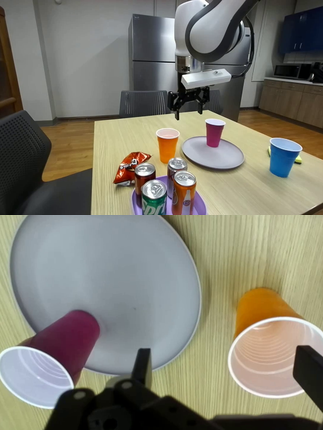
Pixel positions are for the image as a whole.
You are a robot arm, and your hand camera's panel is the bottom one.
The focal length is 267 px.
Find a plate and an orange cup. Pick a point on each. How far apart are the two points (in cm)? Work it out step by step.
Plate: at (112, 264), depth ~ 35.1 cm
Orange cup: at (272, 352), depth ~ 31.2 cm
Offset in the image plane ~ 22.6 cm
Depth offset = 35.1 - 31.2 = 3.9 cm
Total distance = sqrt(offset in the image plane**2 + depth offset**2) = sqrt(22.6**2 + 3.9**2) = 22.9 cm
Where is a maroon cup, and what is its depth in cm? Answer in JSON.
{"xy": [65, 345], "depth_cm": 31.2}
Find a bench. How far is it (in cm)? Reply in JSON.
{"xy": [225, 240], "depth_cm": 31.9}
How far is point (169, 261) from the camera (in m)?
0.336
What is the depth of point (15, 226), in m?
0.351
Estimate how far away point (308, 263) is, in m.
0.317
